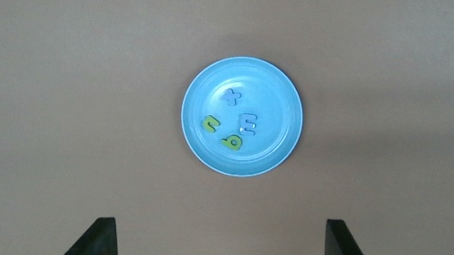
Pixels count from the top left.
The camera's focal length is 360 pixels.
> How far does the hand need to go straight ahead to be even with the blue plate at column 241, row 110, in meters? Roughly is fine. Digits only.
0.44
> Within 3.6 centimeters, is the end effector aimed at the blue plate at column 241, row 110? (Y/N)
Y
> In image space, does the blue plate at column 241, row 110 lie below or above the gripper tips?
above
